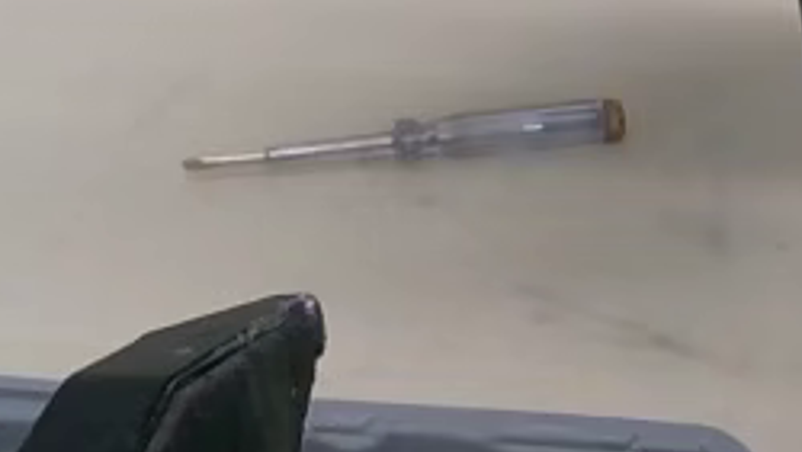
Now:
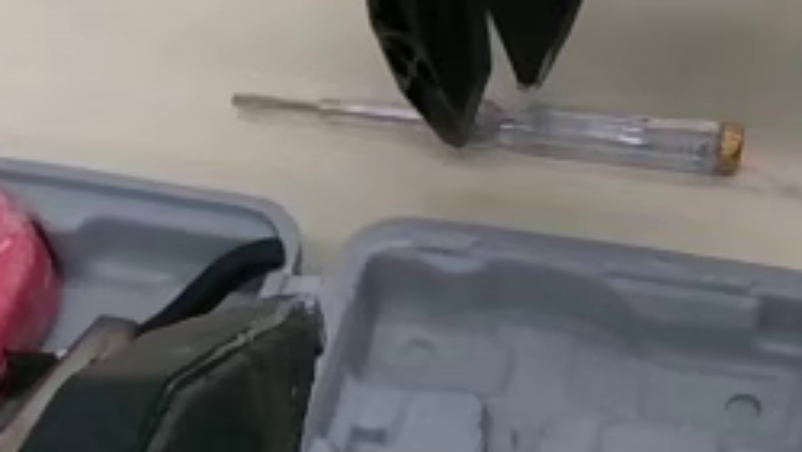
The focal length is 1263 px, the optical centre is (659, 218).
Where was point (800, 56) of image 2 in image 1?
[662, 211]
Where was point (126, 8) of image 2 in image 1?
[7, 202]
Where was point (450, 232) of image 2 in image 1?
[345, 411]
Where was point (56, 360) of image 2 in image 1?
out of view
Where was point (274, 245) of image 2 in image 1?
hidden
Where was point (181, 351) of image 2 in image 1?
on the gripper
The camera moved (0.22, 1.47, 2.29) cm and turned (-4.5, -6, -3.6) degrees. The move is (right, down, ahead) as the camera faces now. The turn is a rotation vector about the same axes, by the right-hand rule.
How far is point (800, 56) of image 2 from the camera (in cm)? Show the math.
In image 1: (662, 211)
Lens distortion: small
Corrected for the turn = (662, 211) rotated by (4.5, 6, 3.6) degrees = (799, 116)
Parallax in y = 116 − 56 = 60 px
Pixels from centre = 116 − 218 = -102 px
Depth = (focal length × move down − pixels from centre × move ahead) ÷ parallax = (1263 × 1.47 − (-102) × 2.29) ÷ 60 = (1856.61 − (-233.58)) ÷ 60 = 2090.19 ÷ 60 = 34.8 cm
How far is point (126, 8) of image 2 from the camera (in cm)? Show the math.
In image 1: (7, 202)
Lens distortion: too large to triangulate
Estimated depth ≈ 34.5 cm
